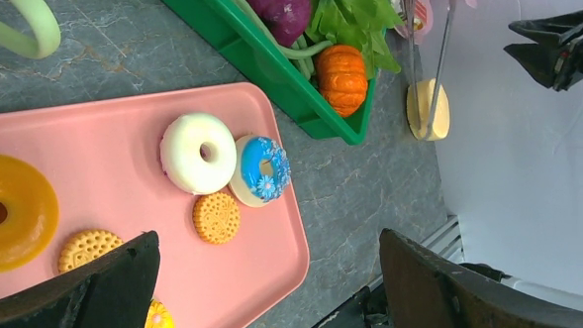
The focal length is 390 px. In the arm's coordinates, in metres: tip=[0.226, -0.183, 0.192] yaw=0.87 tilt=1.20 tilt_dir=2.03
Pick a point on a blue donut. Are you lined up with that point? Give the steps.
Blue donut: pixel (261, 149)
Spot straight below the gripper: (95, 246)
Gap right in the image ~ 0.139 m
Gap up in the image ~ 0.091 m
Image right, in the arm's axes = (cos(yaw), sin(yaw)) = (cos(0.87), sin(0.87)) = (0.645, 0.764)
Image up, in the arm's axes = (-sin(yaw), cos(yaw)) = (-0.764, 0.645)
Move = gap right * image right + gap up * image up = 0.139 * (0.645, 0.764) + 0.091 * (-0.764, 0.645) = (0.020, 0.165) m
New position = tip + move = (0.226, -0.183) + (0.020, 0.165) = (0.246, -0.018) m
Length of the move = sqrt(0.020**2 + 0.165**2) = 0.166 m
Lined up (within 0.02 m)? 0.166 >= 0.02, so no
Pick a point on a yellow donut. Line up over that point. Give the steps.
Yellow donut: pixel (4, 203)
Spot straight below the gripper: (95, 246)
Gap right in the image ~ -0.059 m
Gap up in the image ~ 0.023 m
Image right, in the arm's axes = (cos(yaw), sin(yaw)) = (cos(0.87), sin(0.87)) = (0.645, 0.764)
Image up, in the arm's axes = (-sin(yaw), cos(yaw)) = (-0.764, 0.645)
Move = gap right * image right + gap up * image up = -0.059 * (0.645, 0.764) + 0.023 * (-0.764, 0.645) = (-0.056, -0.030) m
New position = tip + move = (0.226, -0.183) + (-0.056, -0.030) = (0.170, -0.213) m
Length of the move = sqrt((-0.056)**2 + (-0.030)**2) = 0.064 m
Lined up before moving (within 0.02 m)? 0.064 >= 0.02, so no
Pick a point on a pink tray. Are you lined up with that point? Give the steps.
Pink tray: pixel (94, 149)
Spot straight below the gripper: (95, 246)
Gap right in the image ~ -0.002 m
Gap up in the image ~ 0.070 m
Image right, in the arm's axes = (cos(yaw), sin(yaw)) = (cos(0.87), sin(0.87)) = (0.645, 0.764)
Image up, in the arm's axes = (-sin(yaw), cos(yaw)) = (-0.764, 0.645)
Move = gap right * image right + gap up * image up = -0.002 * (0.645, 0.764) + 0.070 * (-0.764, 0.645) = (-0.055, 0.044) m
New position = tip + move = (0.226, -0.183) + (-0.055, 0.044) = (0.171, -0.139) m
Length of the move = sqrt((-0.055)**2 + 0.044**2) = 0.070 m
Lined up (within 0.02 m)? 0.070 >= 0.02, so no
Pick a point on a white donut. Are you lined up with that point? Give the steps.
White donut: pixel (198, 149)
Spot straight below the gripper: (95, 246)
Gap right in the image ~ 0.068 m
Gap up in the image ~ 0.077 m
Image right, in the arm's axes = (cos(yaw), sin(yaw)) = (cos(0.87), sin(0.87)) = (0.645, 0.764)
Image up, in the arm's axes = (-sin(yaw), cos(yaw)) = (-0.764, 0.645)
Move = gap right * image right + gap up * image up = 0.068 * (0.645, 0.764) + 0.077 * (-0.764, 0.645) = (-0.015, 0.102) m
New position = tip + move = (0.226, -0.183) + (-0.015, 0.102) = (0.211, -0.081) m
Length of the move = sqrt((-0.015)**2 + 0.102**2) = 0.103 m
Lined up (within 0.02 m)? 0.103 >= 0.02, so no
